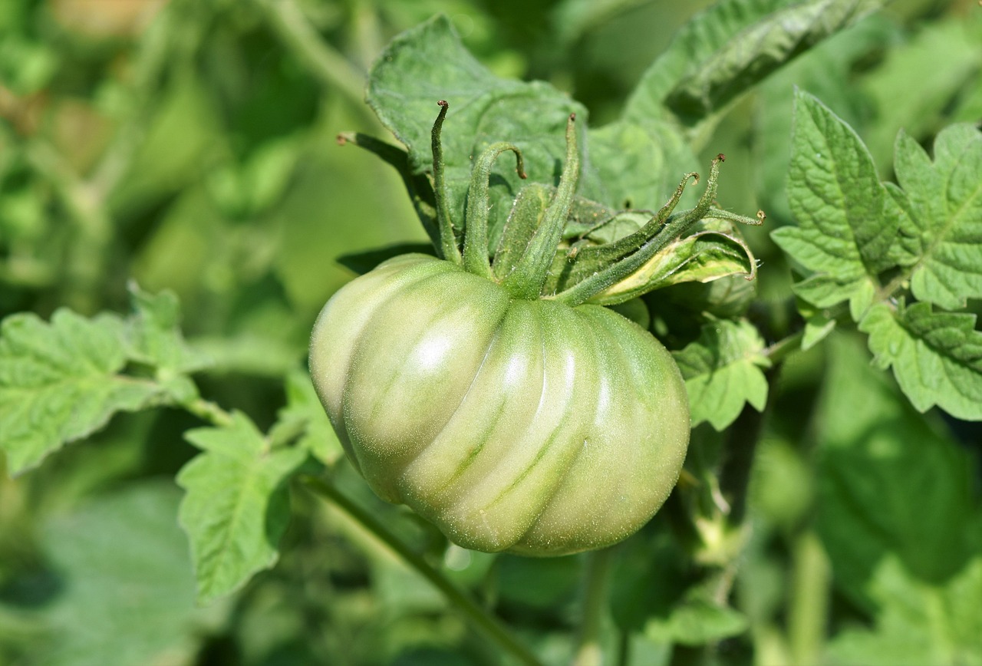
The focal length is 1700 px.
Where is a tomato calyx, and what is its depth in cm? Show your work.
Location: (554, 230)
Edge pixels: (339, 139), (754, 265)
Span in the image = sqrt((754 - 339)^2 + (265 - 139)^2) = 434 px
True span: about 8.8 cm
Distance = focal length * true span / span in the image = 1700 * 8.8 / 434 = 34.5 cm
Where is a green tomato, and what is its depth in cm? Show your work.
Location: (499, 407)
Edge pixels: (313, 331), (676, 479)
Span in the image = sqrt((676 - 313)^2 + (479 - 331)^2) = 392 px
True span: about 7.4 cm
Distance = focal length * true span / span in the image = 1700 * 7.4 / 392 = 32.1 cm
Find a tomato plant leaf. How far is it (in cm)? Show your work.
Location: (469, 114)
Edge pixels: (379, 57), (588, 189)
Span in the image = sqrt((588 - 379)^2 + (189 - 57)^2) = 247 px
True span: about 5.4 cm
Distance = focal length * true span / span in the image = 1700 * 5.4 / 247 = 37.2 cm
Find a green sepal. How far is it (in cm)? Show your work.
Location: (687, 262)
Edge pixels: (588, 301), (744, 242)
Span in the image = sqrt((744 - 588)^2 + (301 - 242)^2) = 167 px
True span: about 3.4 cm
Distance = focal length * true span / span in the image = 1700 * 3.4 / 167 = 34.6 cm
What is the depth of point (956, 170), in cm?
36.2
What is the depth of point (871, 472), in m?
0.49
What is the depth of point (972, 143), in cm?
36.4
